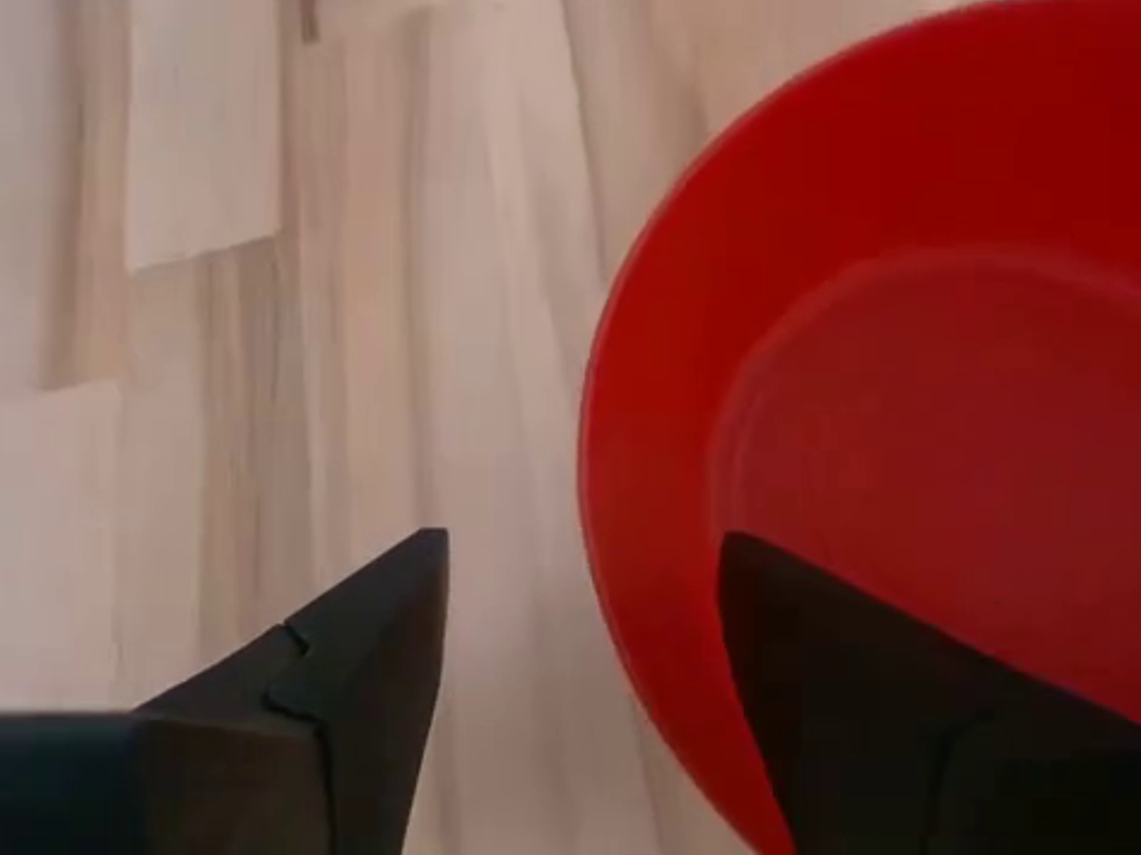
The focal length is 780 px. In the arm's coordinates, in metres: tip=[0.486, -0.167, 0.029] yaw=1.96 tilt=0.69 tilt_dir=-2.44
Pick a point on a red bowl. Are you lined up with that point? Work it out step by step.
Red bowl: pixel (947, 374)
Going straight down, the gripper lands at: (600, 557)
Offset right in the image ≈ 0.057 m
Offset up in the image ≈ 0.033 m
Image right, in the arm's axes = (cos(yaw), sin(yaw)) = (cos(1.96), sin(1.96)) = (-0.379, 0.925)
Image up, in the arm's axes = (-sin(yaw), cos(yaw)) = (-0.925, -0.379)
Move = offset right × image right + offset up × image up = 0.057 × (-0.379, 0.925) + 0.033 × (-0.925, -0.379) = (-0.052, 0.040) m
Target = tip + move = (0.486, -0.167) + (-0.052, 0.040) = (0.434, -0.127) m
Length of the move = √((-0.052)² + 0.040²) = 0.066 m
Lined up (within 0.02 m)? 0.066 ≥ 0.02, so no
